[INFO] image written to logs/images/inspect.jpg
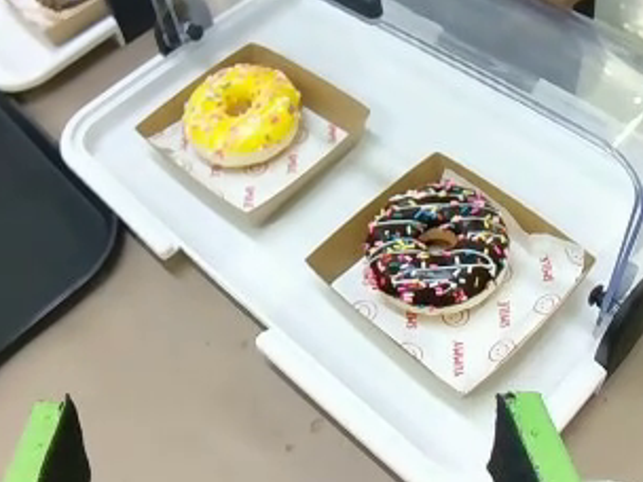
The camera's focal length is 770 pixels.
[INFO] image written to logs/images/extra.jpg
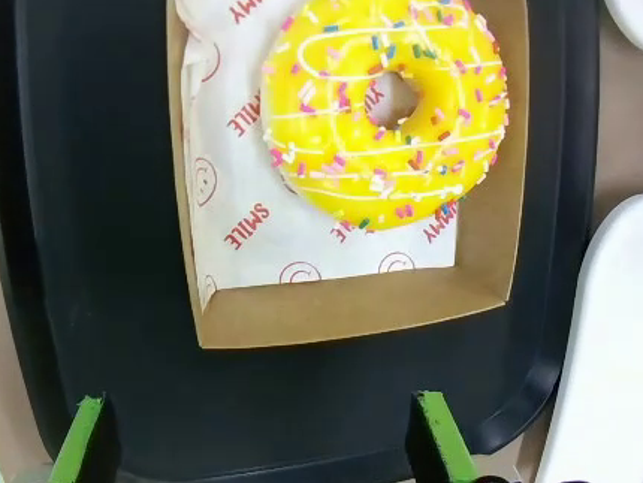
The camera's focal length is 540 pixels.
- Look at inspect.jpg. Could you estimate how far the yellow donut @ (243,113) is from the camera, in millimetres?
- Roughly 584 mm
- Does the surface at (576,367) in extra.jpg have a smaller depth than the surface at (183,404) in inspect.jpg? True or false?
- True
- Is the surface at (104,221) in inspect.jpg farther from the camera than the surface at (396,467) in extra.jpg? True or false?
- True
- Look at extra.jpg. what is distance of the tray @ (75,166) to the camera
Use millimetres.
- Roughly 193 mm
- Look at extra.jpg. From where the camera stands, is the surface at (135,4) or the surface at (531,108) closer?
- The surface at (135,4)
